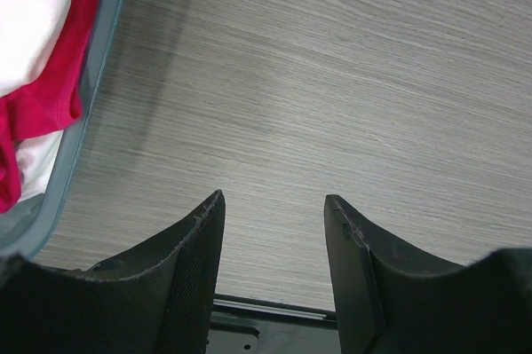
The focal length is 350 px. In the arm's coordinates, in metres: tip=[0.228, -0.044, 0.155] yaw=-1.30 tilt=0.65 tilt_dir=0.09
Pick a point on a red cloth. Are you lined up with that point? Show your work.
Red cloth: at (42, 107)
Going straight down, the gripper lands at: (255, 139)
Error right in the picture: about -0.128 m
Error up in the picture: about 0.033 m
Picture right, in the arm's axes = (cos(yaw), sin(yaw)) = (cos(-1.30), sin(-1.30)) = (0.267, -0.964)
Picture up, in the arm's axes = (-sin(yaw), cos(yaw)) = (0.964, 0.267)
Move = error right * picture right + error up * picture up = -0.128 * (0.267, -0.964) + 0.033 * (0.964, 0.267) = (-0.002, 0.132) m
Target = tip + move = (0.228, -0.044) + (-0.002, 0.132) = (0.226, 0.088) m
Distance to move = sqrt((-0.002)^2 + 0.132^2) = 0.132 m
Lined up (within 0.02 m)? 0.132 >= 0.02, so no
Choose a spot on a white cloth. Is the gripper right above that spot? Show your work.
White cloth: at (36, 152)
Going straight down, the gripper lands at: (255, 139)
Error right in the picture: about -0.151 m
Error up in the picture: about 0.001 m
Picture right, in the arm's axes = (cos(yaw), sin(yaw)) = (cos(-1.30), sin(-1.30)) = (0.267, -0.964)
Picture up, in the arm's axes = (-sin(yaw), cos(yaw)) = (0.964, 0.267)
Move = error right * picture right + error up * picture up = -0.151 * (0.267, -0.964) + 0.001 * (0.964, 0.267) = (-0.039, 0.146) m
Target = tip + move = (0.228, -0.044) + (-0.039, 0.146) = (0.189, 0.102) m
Distance to move = sqrt((-0.039)^2 + 0.146^2) = 0.151 m
Lined up (within 0.02 m)? 0.151 >= 0.02, so no
